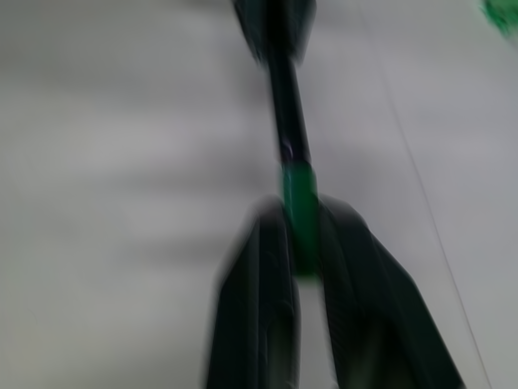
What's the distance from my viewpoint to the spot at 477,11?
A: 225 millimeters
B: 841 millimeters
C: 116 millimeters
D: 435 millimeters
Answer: D: 435 millimeters
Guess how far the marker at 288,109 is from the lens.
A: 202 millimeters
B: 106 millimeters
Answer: B: 106 millimeters
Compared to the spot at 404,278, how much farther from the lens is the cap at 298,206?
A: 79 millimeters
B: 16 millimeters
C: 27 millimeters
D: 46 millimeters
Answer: C: 27 millimeters
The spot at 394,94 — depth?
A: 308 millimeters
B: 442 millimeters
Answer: A: 308 millimeters
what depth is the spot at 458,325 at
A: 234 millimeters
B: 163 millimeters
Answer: A: 234 millimeters
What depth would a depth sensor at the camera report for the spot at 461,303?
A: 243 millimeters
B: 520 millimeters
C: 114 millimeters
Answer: A: 243 millimeters
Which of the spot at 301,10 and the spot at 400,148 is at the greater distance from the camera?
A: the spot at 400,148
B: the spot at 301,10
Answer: A: the spot at 400,148
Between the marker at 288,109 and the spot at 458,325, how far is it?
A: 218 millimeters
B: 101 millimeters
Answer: A: 218 millimeters
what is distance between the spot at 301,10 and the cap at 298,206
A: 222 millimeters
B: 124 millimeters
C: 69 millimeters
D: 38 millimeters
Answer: C: 69 millimeters
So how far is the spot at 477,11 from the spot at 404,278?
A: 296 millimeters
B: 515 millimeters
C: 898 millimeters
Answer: B: 515 millimeters
